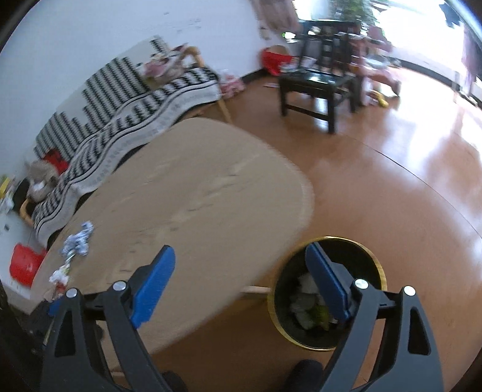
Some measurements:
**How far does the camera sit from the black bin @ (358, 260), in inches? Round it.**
14 inches

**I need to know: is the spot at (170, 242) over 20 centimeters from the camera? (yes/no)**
yes

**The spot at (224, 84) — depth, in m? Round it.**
1.58 meters

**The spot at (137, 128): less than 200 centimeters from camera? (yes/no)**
yes

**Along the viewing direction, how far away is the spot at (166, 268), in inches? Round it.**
4 inches

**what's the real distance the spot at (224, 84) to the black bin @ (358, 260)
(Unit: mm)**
1776 millimeters

